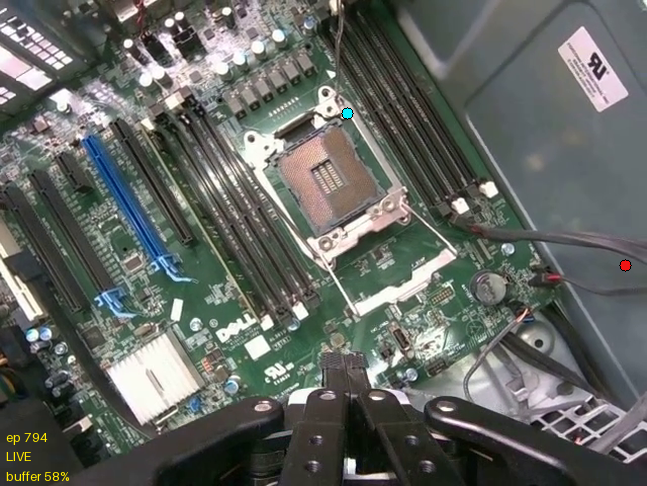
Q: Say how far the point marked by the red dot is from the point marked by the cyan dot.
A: Roughly 17.3cm
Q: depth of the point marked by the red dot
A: Roughly 19.1cm
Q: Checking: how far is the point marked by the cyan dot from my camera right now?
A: Roughly 25.4cm
